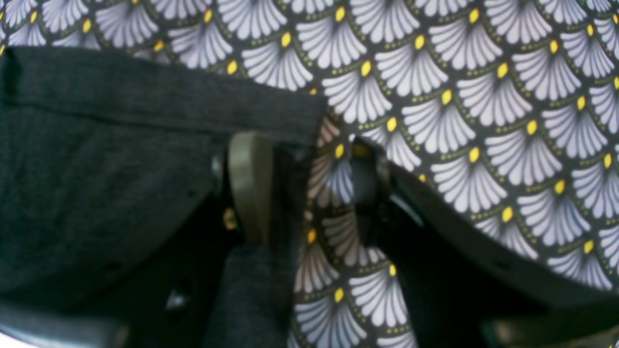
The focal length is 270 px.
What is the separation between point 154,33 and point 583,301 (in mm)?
169

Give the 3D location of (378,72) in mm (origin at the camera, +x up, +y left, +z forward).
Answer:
(47, -32, 123)

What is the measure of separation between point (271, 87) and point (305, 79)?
0.054 ft

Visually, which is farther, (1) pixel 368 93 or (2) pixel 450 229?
(1) pixel 368 93

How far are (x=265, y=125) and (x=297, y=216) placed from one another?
0.137ft

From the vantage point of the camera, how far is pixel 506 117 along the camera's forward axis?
121 mm

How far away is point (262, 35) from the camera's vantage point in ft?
0.405

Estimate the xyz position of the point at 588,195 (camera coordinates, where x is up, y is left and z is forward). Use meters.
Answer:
(-0.010, -0.127, 0.119)

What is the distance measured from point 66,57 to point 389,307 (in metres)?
0.190

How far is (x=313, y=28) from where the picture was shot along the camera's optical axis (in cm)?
12.4

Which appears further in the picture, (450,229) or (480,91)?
(480,91)

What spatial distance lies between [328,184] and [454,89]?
0.073 m

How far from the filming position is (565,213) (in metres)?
0.119

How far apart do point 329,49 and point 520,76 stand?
0.293 feet

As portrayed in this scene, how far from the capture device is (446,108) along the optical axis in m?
0.122

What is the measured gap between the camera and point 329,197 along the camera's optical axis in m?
0.122

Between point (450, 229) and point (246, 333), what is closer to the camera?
point (450, 229)

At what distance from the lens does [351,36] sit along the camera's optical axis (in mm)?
124

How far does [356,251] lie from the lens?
12.2 cm

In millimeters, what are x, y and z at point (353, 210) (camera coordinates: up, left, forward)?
(-17, -20, 122)

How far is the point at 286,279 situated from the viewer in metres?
0.117
